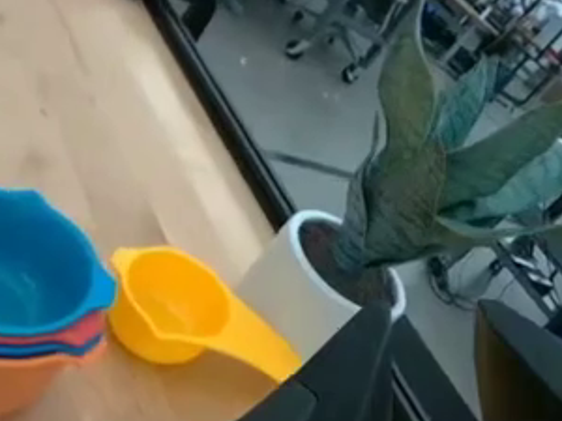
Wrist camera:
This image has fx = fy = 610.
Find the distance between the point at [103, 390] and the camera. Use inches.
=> 11.9 in
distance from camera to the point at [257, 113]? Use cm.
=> 268.9 cm
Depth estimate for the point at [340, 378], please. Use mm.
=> 72 mm
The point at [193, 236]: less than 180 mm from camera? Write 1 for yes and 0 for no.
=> 0
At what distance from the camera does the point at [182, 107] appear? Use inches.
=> 22.0 in
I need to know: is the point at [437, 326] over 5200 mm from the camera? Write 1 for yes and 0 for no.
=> 0
